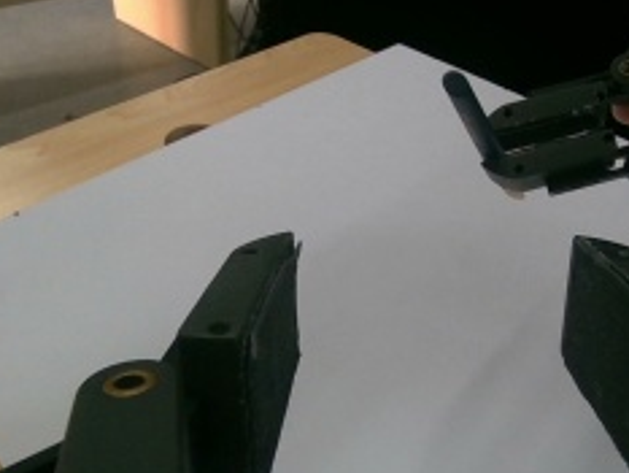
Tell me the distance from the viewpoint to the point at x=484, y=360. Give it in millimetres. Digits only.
298
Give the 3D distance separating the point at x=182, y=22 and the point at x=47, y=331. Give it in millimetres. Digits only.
1880
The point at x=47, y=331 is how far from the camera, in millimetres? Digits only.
299
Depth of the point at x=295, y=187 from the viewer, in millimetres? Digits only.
402
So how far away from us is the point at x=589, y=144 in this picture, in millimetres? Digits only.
167
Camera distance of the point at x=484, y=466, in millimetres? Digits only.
252
